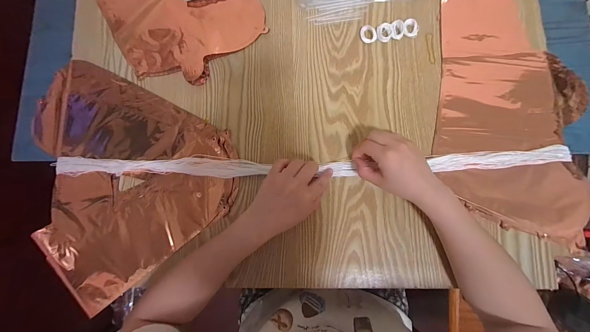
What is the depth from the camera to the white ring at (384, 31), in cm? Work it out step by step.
Opposite edges: (384, 22), (384, 42)
Physical size across the line of sight: about 3.2 cm
Apparent size = 42 - 22 = 20 px
Focal length: about 250 px
Distance from the camera = focal length * physical size / apparent size = 250 * 3.2 / 20 = 40.0 cm
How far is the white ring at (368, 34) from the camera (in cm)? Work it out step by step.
Opposite edges: (367, 24), (367, 43)
Physical size across the line of sight: about 3.1 cm
Apparent size = 43 - 24 = 19 px
Distance from the camera = focal length * physical size / apparent size = 250 * 3.1 / 19 = 40.8 cm
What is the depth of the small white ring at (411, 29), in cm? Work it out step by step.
Opposite edges: (411, 18), (411, 37)
Physical size across the line of sight: about 3.1 cm
Apparent size = 37 - 18 = 19 px
Distance from the camera = focal length * physical size / apparent size = 250 * 3.1 / 19 = 40.8 cm
